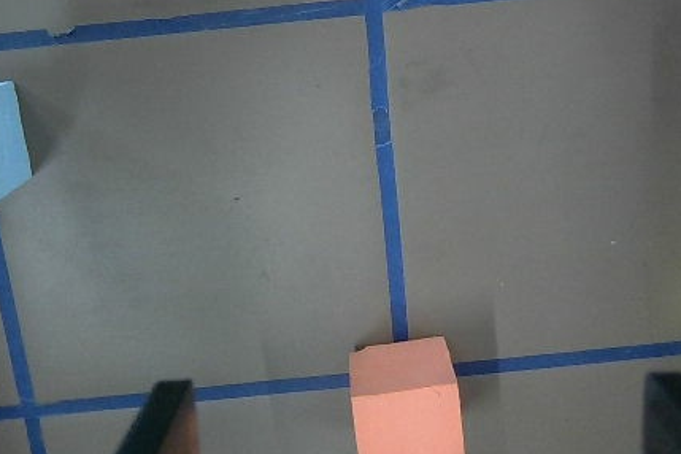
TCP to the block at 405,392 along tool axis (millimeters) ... 250
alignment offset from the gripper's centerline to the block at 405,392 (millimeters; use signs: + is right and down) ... 13, 123
